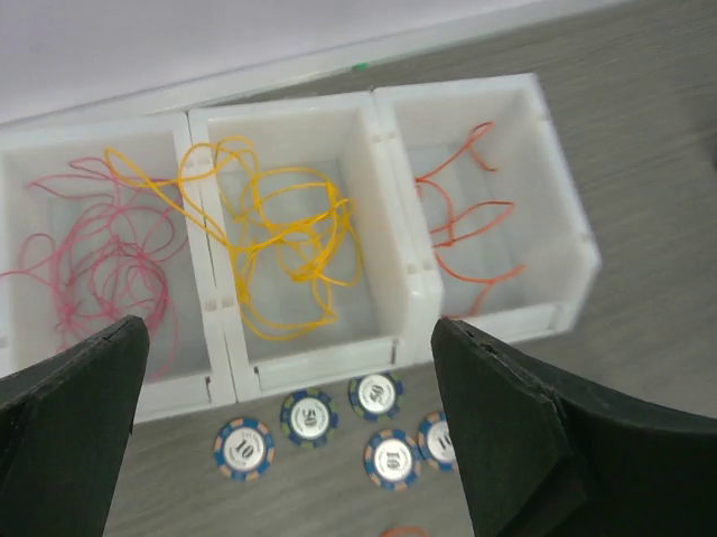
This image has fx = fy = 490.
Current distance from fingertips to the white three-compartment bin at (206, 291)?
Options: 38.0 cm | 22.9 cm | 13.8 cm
13.8 cm

